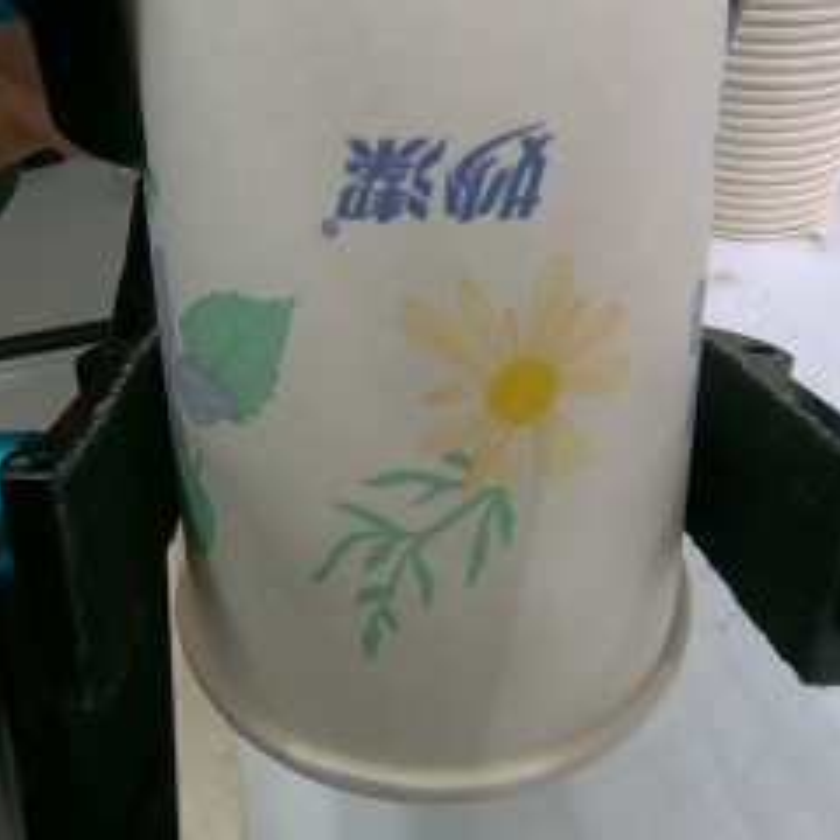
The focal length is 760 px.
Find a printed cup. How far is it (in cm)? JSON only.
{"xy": [432, 169], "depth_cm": 6.6}
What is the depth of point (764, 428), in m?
0.090
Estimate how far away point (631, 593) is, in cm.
8.9
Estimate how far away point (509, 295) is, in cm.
7.1
